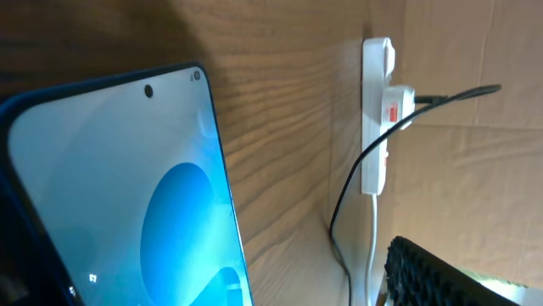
Input: how should the end effector move to reach the phone, relative to itself
Output: Estimate: 1.7 inches to the left, 0.8 inches up and 0.4 inches back.
